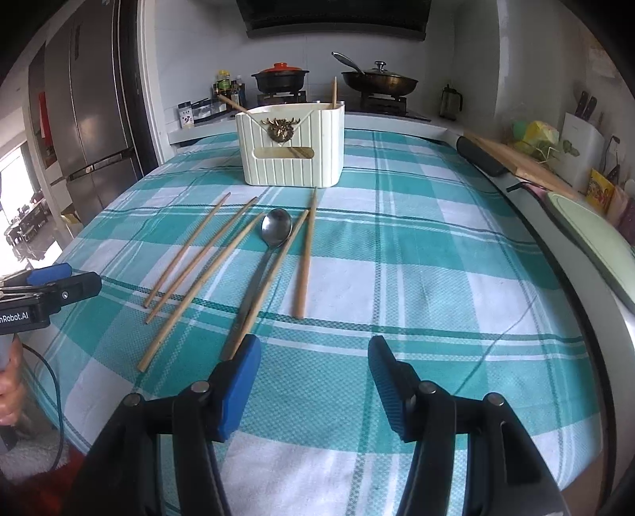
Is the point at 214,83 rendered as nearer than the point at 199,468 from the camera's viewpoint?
No

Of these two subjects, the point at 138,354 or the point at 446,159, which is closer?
the point at 138,354

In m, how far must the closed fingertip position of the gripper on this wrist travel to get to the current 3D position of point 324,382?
0.045

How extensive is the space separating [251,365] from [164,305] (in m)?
0.157

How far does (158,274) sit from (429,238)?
1.046 feet

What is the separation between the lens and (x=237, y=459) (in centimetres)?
11.3

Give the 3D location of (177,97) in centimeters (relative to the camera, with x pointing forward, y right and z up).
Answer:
(70.3, -57.0, 74.1)

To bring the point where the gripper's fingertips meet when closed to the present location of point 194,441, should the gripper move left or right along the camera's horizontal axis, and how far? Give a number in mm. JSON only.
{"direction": "left", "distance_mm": 33}

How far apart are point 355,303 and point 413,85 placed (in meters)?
1.003

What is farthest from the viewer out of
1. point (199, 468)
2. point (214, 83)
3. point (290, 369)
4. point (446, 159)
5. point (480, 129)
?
point (214, 83)

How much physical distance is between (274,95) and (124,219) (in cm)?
85.9

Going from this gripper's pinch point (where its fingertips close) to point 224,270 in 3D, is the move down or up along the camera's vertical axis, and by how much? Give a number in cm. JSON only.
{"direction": "up", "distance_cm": 4.0}

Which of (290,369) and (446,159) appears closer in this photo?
(290,369)

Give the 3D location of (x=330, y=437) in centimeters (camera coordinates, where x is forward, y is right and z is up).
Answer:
(12.6, 1.0, -10.0)

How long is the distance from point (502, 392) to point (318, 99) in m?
1.384

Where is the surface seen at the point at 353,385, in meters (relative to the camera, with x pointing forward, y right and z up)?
(0.152, 0.027, -0.075)

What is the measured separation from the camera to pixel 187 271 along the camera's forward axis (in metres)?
0.234

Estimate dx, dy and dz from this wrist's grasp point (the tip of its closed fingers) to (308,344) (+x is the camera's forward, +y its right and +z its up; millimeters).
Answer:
(48, -4, -16)

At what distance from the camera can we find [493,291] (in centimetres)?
20.2

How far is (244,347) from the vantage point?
0.344 feet

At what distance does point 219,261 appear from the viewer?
239 millimetres

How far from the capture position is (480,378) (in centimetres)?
14.2

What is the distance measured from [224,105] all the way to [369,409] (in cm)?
127.8

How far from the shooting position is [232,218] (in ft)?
1.004

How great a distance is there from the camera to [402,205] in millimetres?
325

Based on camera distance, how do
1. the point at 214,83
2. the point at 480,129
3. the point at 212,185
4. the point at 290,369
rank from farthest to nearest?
1. the point at 214,83
2. the point at 480,129
3. the point at 212,185
4. the point at 290,369

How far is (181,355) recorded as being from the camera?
167 millimetres
